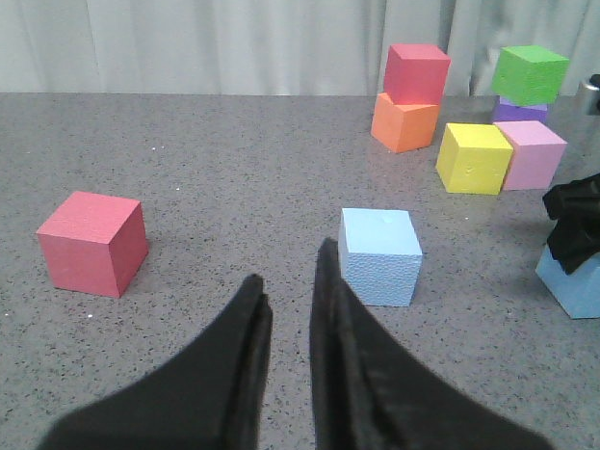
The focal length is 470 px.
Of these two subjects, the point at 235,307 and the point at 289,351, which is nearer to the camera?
the point at 235,307

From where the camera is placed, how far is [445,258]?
46.4 centimetres

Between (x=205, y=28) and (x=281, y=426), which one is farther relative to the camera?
(x=205, y=28)

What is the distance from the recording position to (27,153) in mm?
583

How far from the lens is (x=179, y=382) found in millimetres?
70

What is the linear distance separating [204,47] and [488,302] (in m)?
0.54

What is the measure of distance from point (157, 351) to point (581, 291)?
0.34 m

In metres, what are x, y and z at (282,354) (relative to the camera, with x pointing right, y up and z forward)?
(-0.013, -0.098, 0.368)

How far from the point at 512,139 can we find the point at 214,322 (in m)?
0.53

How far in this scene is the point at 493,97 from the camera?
2.615ft

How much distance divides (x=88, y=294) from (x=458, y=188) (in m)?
0.41

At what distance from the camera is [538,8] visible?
729 mm

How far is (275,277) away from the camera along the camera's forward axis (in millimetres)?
432

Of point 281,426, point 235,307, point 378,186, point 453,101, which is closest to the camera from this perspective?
point 235,307

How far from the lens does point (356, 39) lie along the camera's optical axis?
2.378ft

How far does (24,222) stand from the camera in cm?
47.8

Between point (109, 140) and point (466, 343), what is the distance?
19.46 inches

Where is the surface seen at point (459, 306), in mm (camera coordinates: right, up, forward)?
(138, -70, 415)

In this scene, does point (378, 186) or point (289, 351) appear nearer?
point (289, 351)

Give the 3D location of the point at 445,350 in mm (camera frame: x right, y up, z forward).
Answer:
(114, -98, 378)

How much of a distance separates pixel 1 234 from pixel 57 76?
358 mm

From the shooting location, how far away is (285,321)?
393mm

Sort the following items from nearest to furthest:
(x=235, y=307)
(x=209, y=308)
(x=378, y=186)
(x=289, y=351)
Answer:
(x=235, y=307), (x=289, y=351), (x=209, y=308), (x=378, y=186)
